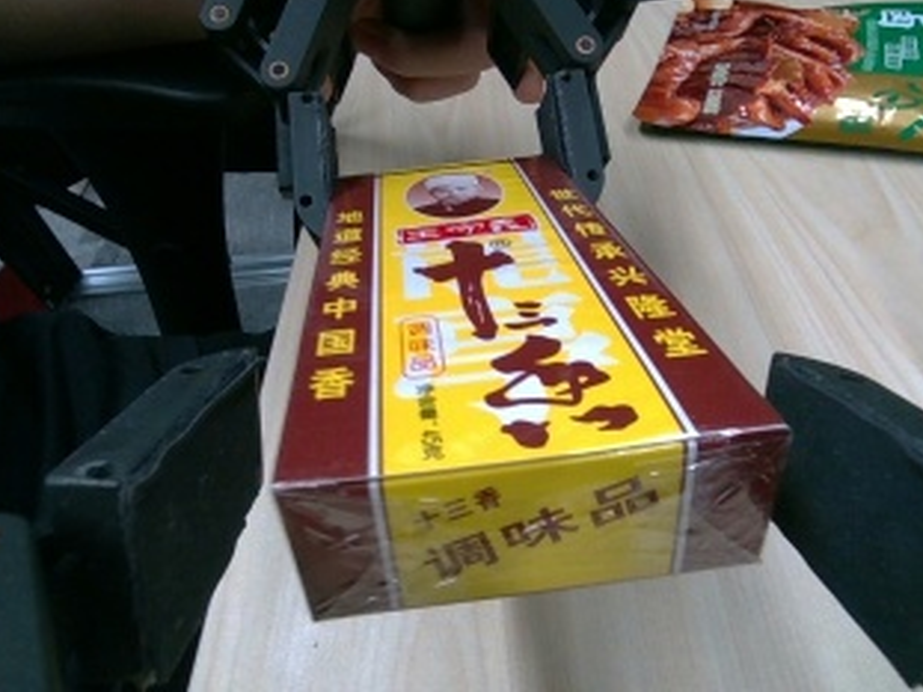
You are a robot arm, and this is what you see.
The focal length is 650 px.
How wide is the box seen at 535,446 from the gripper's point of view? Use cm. 6.0
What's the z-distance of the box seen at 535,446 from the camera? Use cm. 7.8
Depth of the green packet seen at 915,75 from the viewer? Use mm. 310
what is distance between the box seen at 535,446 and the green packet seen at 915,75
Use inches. 13.7
